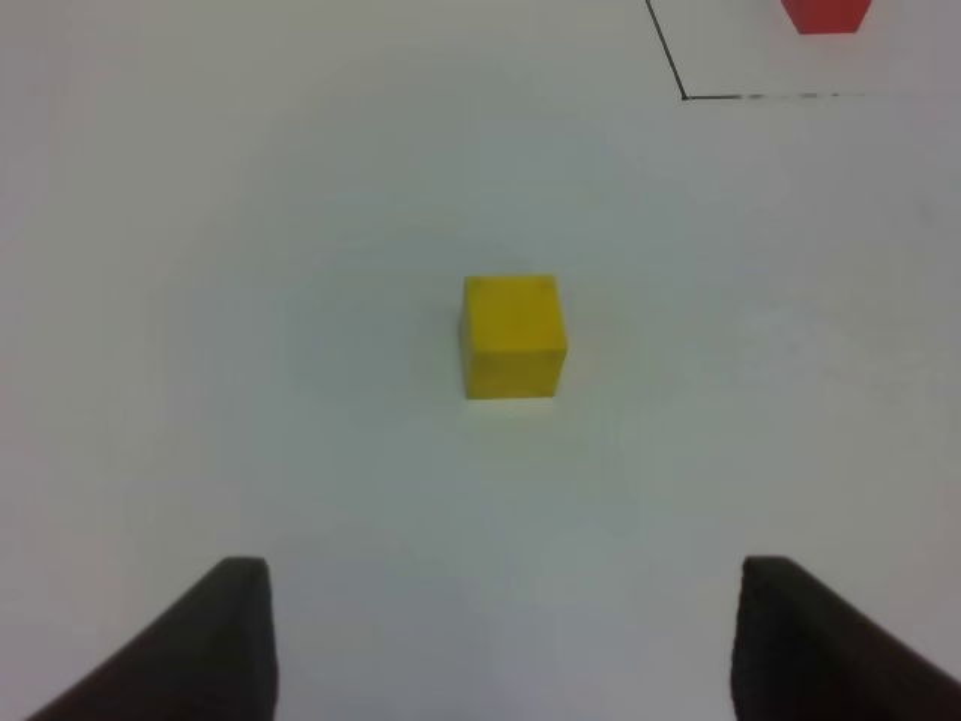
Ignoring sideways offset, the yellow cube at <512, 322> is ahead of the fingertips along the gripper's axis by 0.25 m.
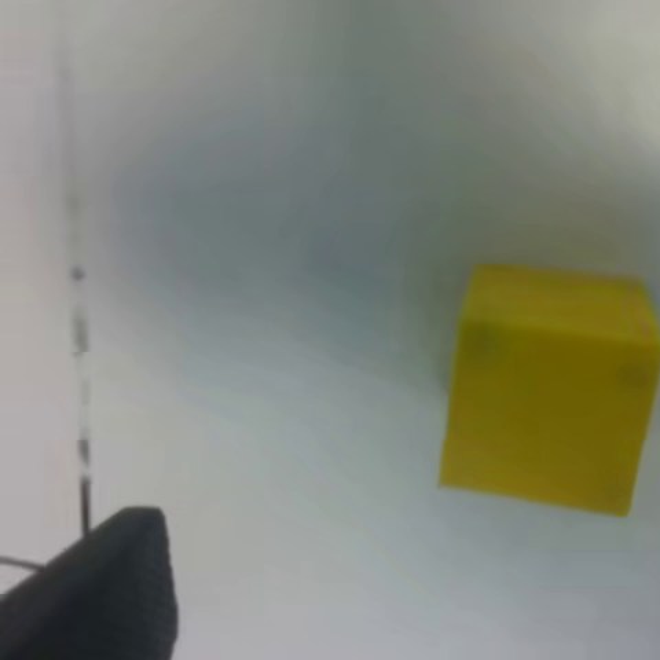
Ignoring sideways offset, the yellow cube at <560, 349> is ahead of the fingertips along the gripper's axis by 0.05 m.
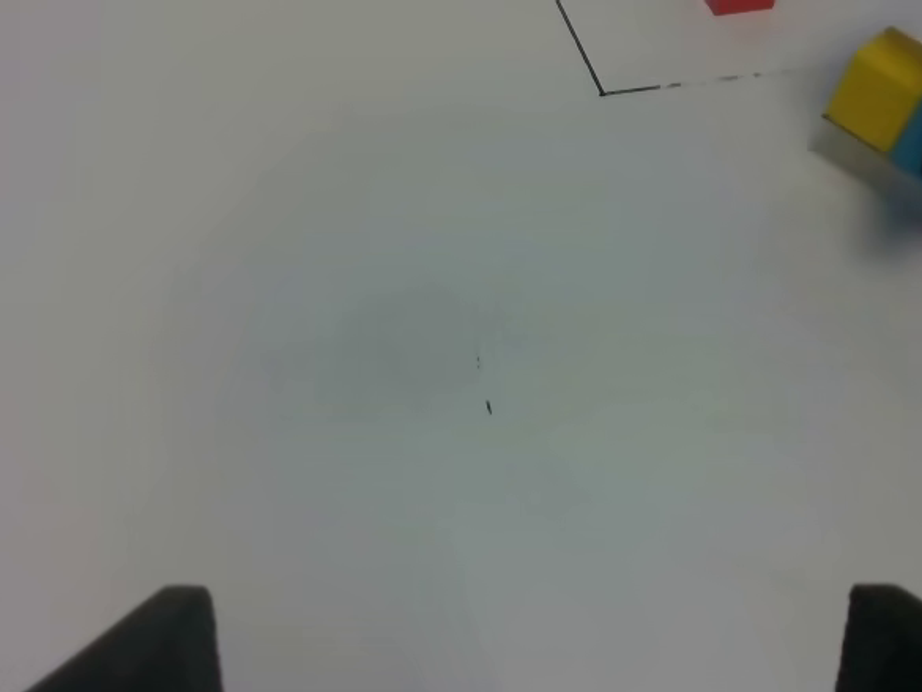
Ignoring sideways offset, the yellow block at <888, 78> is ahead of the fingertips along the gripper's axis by 0.36 m.
